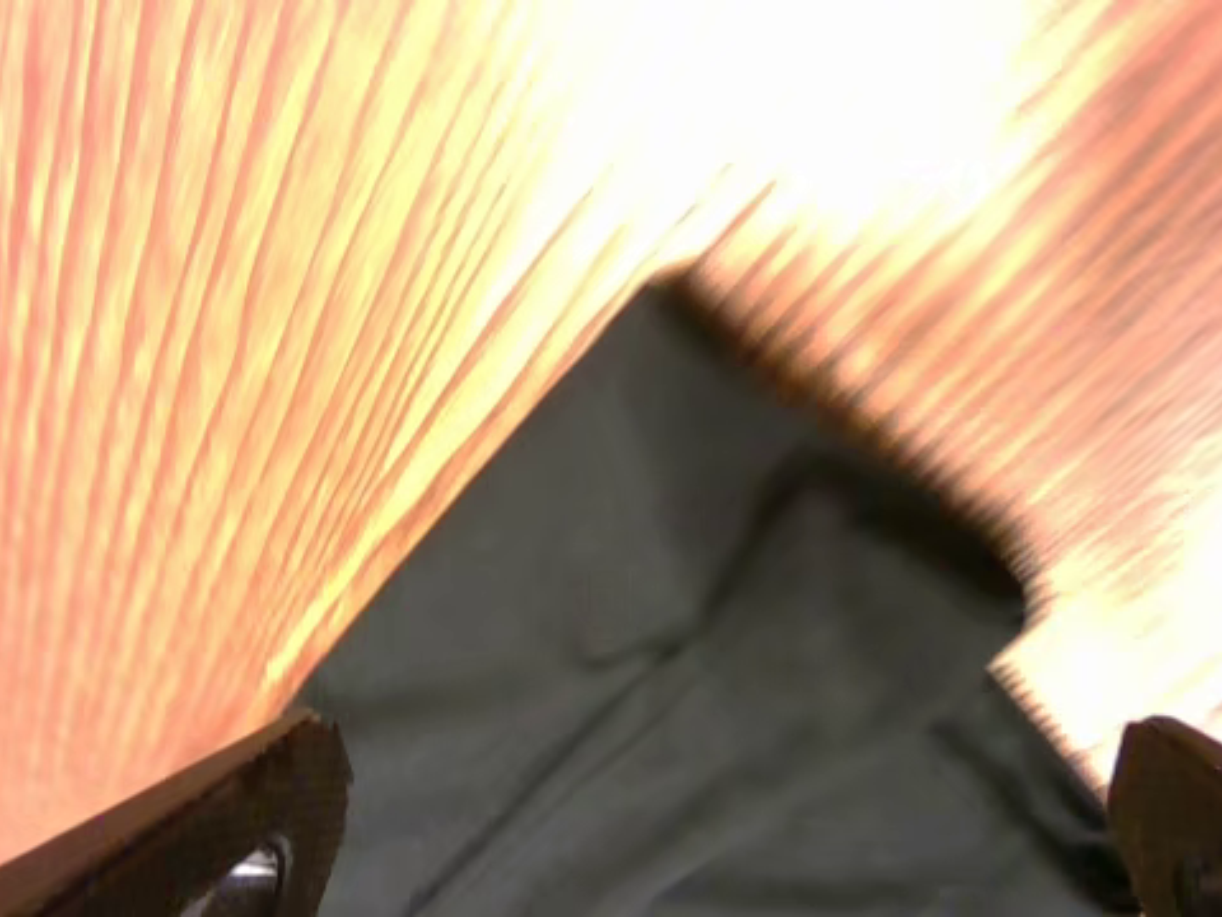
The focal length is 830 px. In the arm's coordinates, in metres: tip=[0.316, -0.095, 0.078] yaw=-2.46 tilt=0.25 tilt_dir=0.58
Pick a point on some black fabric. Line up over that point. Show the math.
Black fabric: pixel (675, 717)
Spot straight below the gripper: (832, 467)
Gap right in the image ~ -0.036 m
Gap up in the image ~ -0.073 m
Image right, in the arm's axes = (cos(yaw), sin(yaw)) = (cos(-2.46), sin(-2.46)) = (-0.777, -0.630)
Image up, in the arm's axes = (-sin(yaw), cos(yaw)) = (0.630, -0.777)
Move = gap right * image right + gap up * image up = -0.036 * (-0.777, -0.630) + (-0.073) * (0.630, -0.777) = (-0.018, 0.079) m
Goal = tip + move = (0.316, -0.095) + (-0.018, 0.079) = (0.298, -0.016) m
Distance to move = sqrt((-0.018)**2 + 0.079**2) = 0.081 m
Lined up before moving (within 0.02 m)? 0.081 >= 0.02, so no
